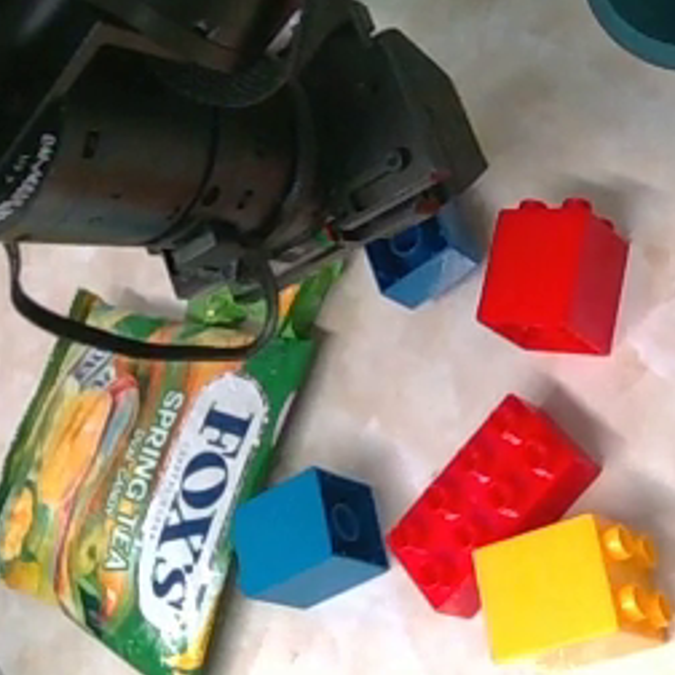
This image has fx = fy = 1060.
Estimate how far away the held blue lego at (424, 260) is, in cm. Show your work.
Real size ≈ 3.9 cm
Edge pixels: (375, 283), (475, 237)
Size in the image = sqrt((475 - 375)^2 + (283 - 237)^2) = 110 px
Depth = focal length * real size / size in the image = 1060 * 3.9 / 110 = 37.6 cm
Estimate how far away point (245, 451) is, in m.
0.389
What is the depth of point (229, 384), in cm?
40.4
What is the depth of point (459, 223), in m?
0.379
